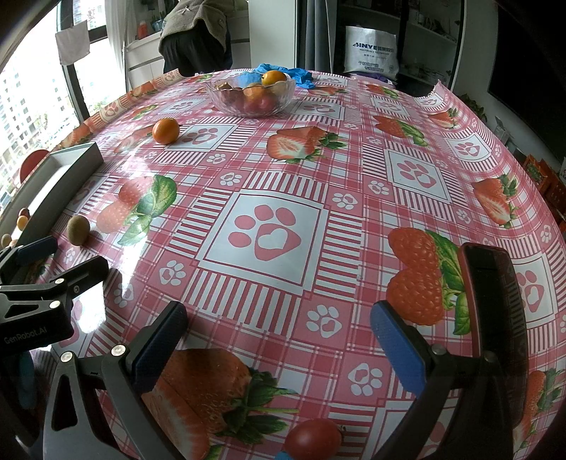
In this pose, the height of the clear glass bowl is 43 millimeters.
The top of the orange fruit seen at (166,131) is 29 millimeters above the tabletop.
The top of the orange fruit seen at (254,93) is 47 millimeters above the tabletop.
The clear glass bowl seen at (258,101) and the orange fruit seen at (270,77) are 68 millimeters apart.
